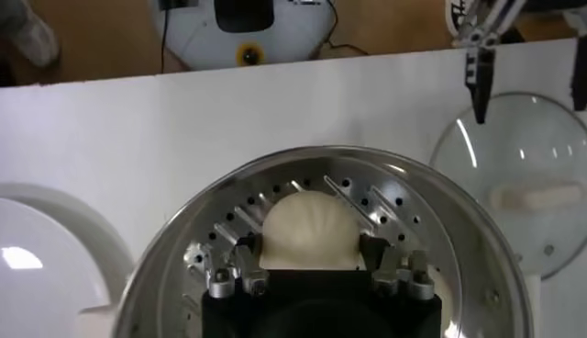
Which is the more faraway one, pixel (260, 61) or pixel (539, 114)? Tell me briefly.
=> Between pixel (539, 114) and pixel (260, 61), the one that lies farther from the camera is pixel (260, 61).
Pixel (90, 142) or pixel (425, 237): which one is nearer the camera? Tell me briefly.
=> From the camera's viewpoint, the closer of pixel (90, 142) and pixel (425, 237) is pixel (425, 237).
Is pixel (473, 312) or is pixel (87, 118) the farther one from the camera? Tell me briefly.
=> Checking pixel (473, 312) against pixel (87, 118), the farther from the camera turns out to be pixel (87, 118).
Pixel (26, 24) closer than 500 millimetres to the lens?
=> no
